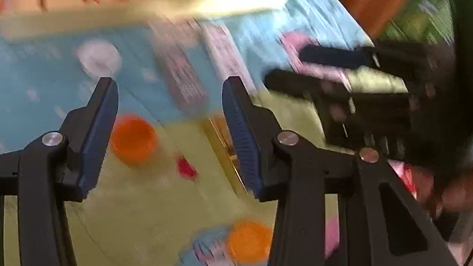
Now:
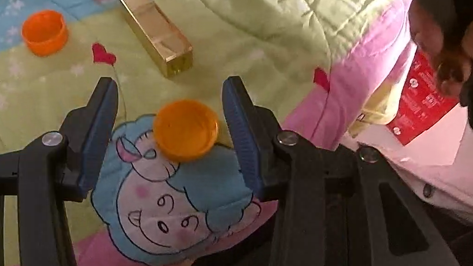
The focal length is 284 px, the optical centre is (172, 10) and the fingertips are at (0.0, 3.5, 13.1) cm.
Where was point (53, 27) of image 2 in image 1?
[142, 138]
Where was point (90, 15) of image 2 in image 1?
[173, 121]
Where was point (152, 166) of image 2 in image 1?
[221, 265]
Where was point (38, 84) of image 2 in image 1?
[125, 192]
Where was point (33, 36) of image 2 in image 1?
[121, 143]
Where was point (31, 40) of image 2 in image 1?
[118, 146]
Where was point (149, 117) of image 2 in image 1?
[222, 228]
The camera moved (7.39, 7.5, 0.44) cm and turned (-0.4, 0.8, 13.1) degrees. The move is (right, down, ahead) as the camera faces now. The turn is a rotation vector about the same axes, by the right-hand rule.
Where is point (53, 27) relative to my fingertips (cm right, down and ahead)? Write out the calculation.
Match in image 1: (142, 138)
Lens distortion: noticeable, but triangulation still works here
With the camera's turn undone = (142, 138) rotated by (0.4, -0.8, -13.1) degrees = (168, 140)
Parallax in x = 168 - 53 = 115 px
Pixels from centre = 168 - 172 = -4 px
Depth = (focal length * move right - pixels from centre * move ahead) / parallax = (284 * 7.39 - (-4) * 0.44) / 115 = (2098.76 - (-1.76)) / 115 = 2100.52 / 115 = 18.3 cm
Right of the camera ~ -8.2 cm
Down from the camera ~ 1.2 cm
From the fingertips = (right, down, depth) - fingertips = (-8.2, 1.2, 18.3) - (0.0, 3.5, 13.1) = (-8.2, -2.3, 5.2) cm
Between the fingers? no
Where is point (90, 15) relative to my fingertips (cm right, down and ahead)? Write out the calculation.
Match in image 1: (173, 121)
Lens distortion: small
With the camera's turn undone = (173, 121) rotated by (0.4, -0.8, -13.1) degrees = (194, 116)
Parallax in x = 194 - 90 = 104 px
Pixels from centre = 194 - 172 = 22 px
Depth = (focal length * move right - pixels from centre * move ahead) / parallax = (284 * 7.39 - 22 * 0.44) / 104 = (2098.76 - 9.68) / 104 = 2089.08 / 104 = 20.1 cm
Right of the camera ~ -6.0 cm
Down from the camera ~ 0.3 cm
From the fingertips = (right, down, depth) - fingertips = (-6.0, 0.3, 20.1) - (0.0, 3.5, 13.1) = (-6.0, -3.2, 7.0) cm
Between the fingers? no
